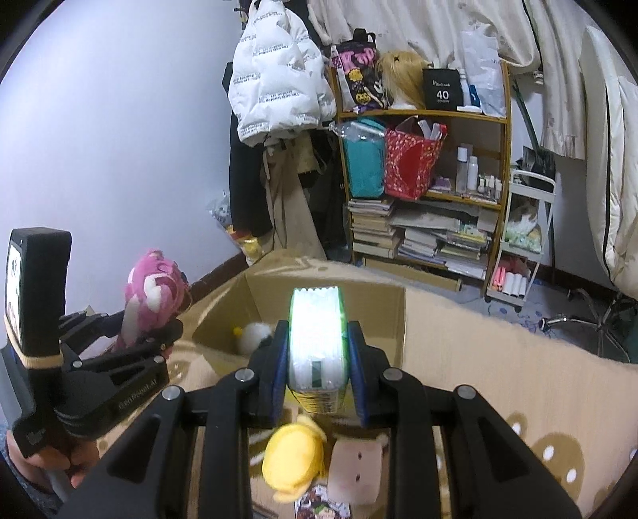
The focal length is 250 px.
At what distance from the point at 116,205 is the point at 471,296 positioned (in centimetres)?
166.2

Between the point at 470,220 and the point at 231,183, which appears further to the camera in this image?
the point at 231,183

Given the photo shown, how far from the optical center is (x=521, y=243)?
0.682 meters

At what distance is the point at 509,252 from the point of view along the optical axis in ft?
2.457

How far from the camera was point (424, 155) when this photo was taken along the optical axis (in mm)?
740

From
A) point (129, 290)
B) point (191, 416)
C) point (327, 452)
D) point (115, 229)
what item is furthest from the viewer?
point (115, 229)

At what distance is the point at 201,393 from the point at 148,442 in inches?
1.12

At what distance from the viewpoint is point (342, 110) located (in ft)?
2.866

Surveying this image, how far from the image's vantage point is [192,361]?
37.5cm

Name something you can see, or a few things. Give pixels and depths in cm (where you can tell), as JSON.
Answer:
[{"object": "red bag", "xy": [411, 164], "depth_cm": 78.3}, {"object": "white cart", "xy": [526, 240], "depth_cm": 67.4}, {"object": "white plush", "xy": [255, 335], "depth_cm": 34.3}, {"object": "printed card", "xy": [323, 503]}, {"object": "patterned beige rug", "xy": [518, 379]}, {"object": "yellow plush", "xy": [293, 455], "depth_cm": 20.0}]

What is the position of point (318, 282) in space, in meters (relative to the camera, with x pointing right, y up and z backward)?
(-0.001, -0.024, -0.343)

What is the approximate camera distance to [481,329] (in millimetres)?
348

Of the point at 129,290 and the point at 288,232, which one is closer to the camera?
the point at 129,290

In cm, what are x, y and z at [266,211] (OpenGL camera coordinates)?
(-24.7, 25.0, -112.6)

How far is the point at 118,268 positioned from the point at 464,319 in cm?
131.2

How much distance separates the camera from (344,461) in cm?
18.9

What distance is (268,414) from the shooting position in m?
0.062

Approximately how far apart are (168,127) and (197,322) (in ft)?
3.231
